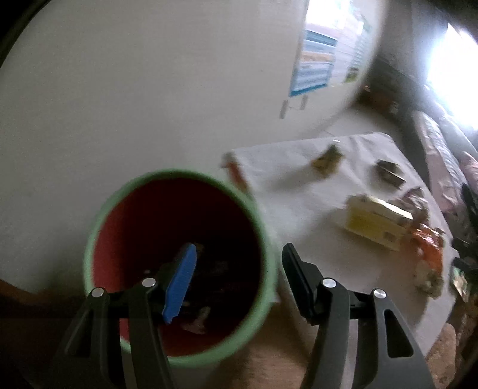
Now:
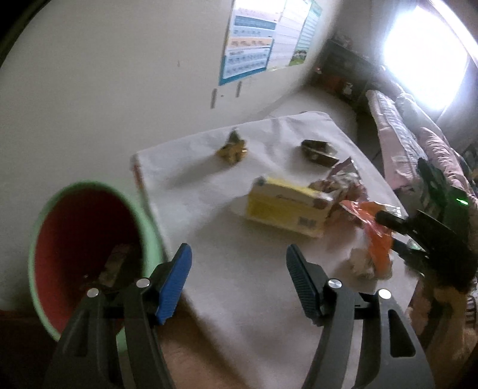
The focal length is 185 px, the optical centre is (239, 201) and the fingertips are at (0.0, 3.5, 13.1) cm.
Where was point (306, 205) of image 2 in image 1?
[392, 221]
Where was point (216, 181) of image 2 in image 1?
[315, 190]
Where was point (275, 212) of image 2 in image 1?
[367, 225]
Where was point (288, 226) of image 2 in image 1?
[376, 238]
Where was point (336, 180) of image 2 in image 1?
[412, 201]
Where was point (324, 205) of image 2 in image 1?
[405, 223]
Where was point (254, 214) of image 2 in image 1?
[352, 226]
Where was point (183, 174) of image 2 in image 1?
[284, 179]
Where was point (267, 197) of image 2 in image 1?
[364, 212]
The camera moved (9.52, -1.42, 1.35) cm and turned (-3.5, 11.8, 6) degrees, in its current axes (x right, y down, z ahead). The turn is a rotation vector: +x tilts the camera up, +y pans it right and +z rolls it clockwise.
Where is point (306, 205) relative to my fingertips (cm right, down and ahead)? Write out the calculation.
In image 1: (392, 221)
Lens distortion: too large to triangulate
Depth by eye ≈ 22.7 cm
Right of the camera ≈ 8.7 cm
Down from the camera ≈ 0.5 cm
From the fingertips = (right, down, depth) − fingertips = (8.7, 0.5, 22.7) − (0.0, 3.5, 13.1) = (8.7, -3.0, 9.6) cm
If I closed now, would that point be between the fingertips? no
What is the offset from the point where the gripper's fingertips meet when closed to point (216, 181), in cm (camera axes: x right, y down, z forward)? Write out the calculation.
In image 1: (315, 190)
Lens distortion: too large to triangulate
Depth by eye ≈ 28.1 cm
Right of the camera = (x − centre x) × depth / focal length = (216 − 239) × 28.1 / 185 = -3.5 cm
Down from the camera = (y − centre y) × depth / focal length = (181 − 201) × 28.1 / 185 = -3.0 cm
From the fingertips = (right, down, depth) − fingertips = (-3.5, -3.0, 28.1) − (0.0, 3.5, 13.1) = (-3.5, -6.5, 15.0) cm
If I closed now, would that point be between the fingertips? no
